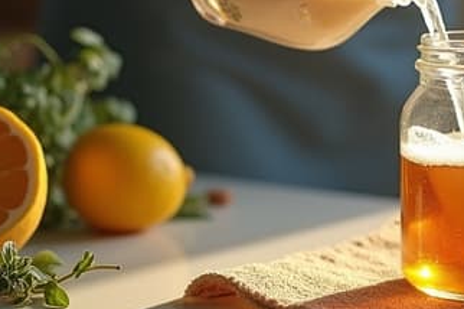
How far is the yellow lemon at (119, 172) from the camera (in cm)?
116.0
